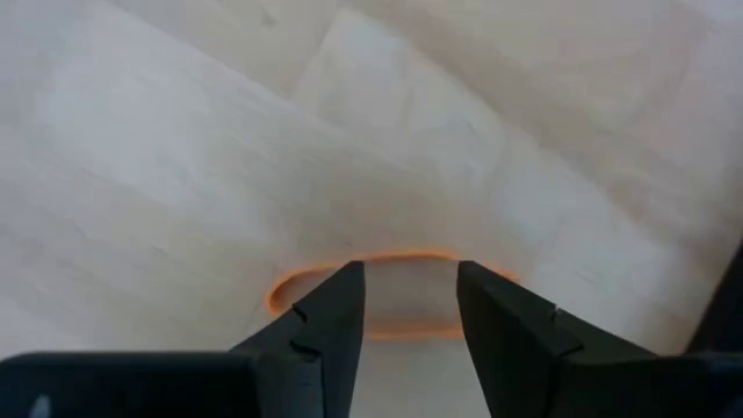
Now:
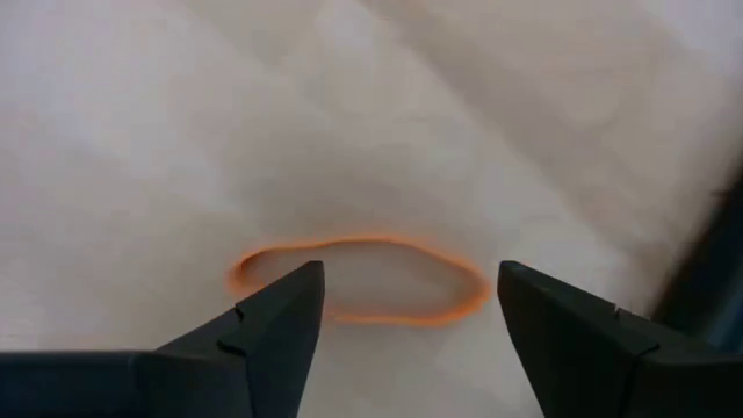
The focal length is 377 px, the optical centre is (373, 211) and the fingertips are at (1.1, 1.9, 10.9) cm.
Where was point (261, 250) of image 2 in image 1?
[291, 275]
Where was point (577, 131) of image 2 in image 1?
[607, 123]
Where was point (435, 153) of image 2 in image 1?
[461, 160]
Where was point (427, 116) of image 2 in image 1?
[450, 124]
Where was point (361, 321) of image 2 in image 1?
[396, 336]
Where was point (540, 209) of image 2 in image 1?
[575, 207]
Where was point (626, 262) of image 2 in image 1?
[676, 255]
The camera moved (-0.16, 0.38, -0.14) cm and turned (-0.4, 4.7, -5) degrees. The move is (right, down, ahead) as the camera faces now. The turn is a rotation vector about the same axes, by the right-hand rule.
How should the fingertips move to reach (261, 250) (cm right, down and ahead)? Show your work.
Match in image 1: (291, 275)
Lens distortion: small
With the camera's turn undone = (291, 275) rotated by (0.4, -4.7, 5) degrees = (253, 265)
Disparity in y = 265 − 250 = 15 px
Pixels from centre = 265 − 211 = 54 px
Depth = (focal length × move down − pixels from centre × move ahead) ÷ disparity = (377 × 0.38 − 54 × (-0.14)) ÷ 15 = (143.26 − (-7.56)) ÷ 15 = 150.82 ÷ 15 = 10.1 cm
Right of the camera = (x − centre x) × depth ÷ focal length = (261 − 373) × 10.1 ÷ 377 = -3.0 cm
Down from the camera = (y − centre y) × depth ÷ focal length = (250 − 211) × 10.1 ÷ 377 = 1.0 cm
Offset = (right, down, depth) − fingertips = (-3.0, 1.0, 10.1) − (1.1, 1.9, 10.9) = (-4.1, -0.9, -0.8) cm
Is that point where the fingertips would close? maybe
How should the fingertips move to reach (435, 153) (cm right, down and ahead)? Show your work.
Match in image 1: (461, 160)
Lens distortion: small
With the camera's turn undone = (461, 160) rotated by (0.4, -4.7, 5) degrees = (433, 165)
Disparity in y = 165 − 153 = 12 px
Pixels from centre = 165 − 211 = -46 px
Depth = (focal length × move down − pixels from centre × move ahead) ÷ disparity = (377 × 0.38 − (-46) × (-0.14)) ÷ 12 = (143.26 − 6.44) ÷ 12 = 136.82 ÷ 12 = 11.4 cm
Right of the camera = (x − centre x) × depth ÷ focal length = (435 − 373) × 11.4 ÷ 377 = 1.9 cm
Down from the camera = (y − centre y) × depth ÷ focal length = (153 − 211) × 11.4 ÷ 377 = -1.8 cm
Offset = (right, down, depth) − fingertips = (1.9, -1.8, 11.4) − (1.1, 1.9, 10.9) = (0.8, -3.7, 0.5) cm
Is that point where the fingertips would close? no
